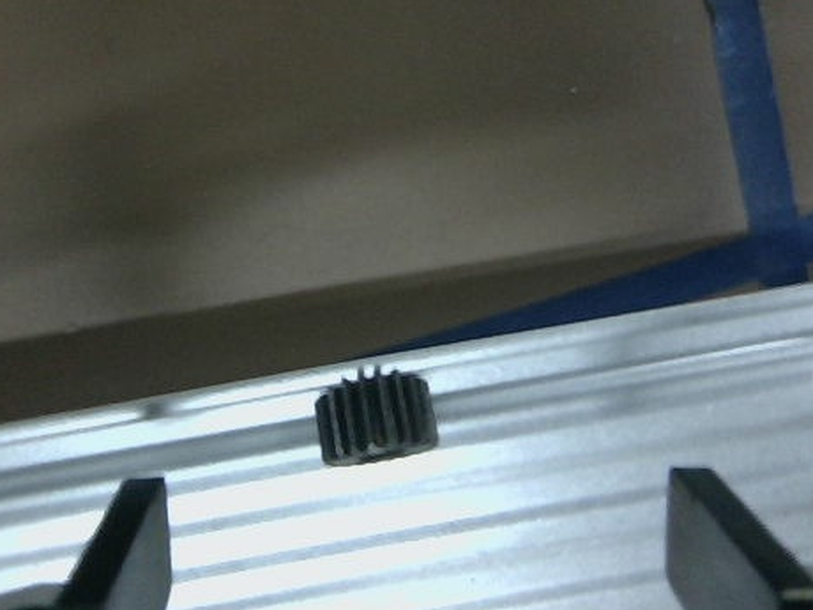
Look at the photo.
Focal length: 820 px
Query: Under 10 mm from my fingertips to the whitish metal tray at <531, 518>?
Result: nope
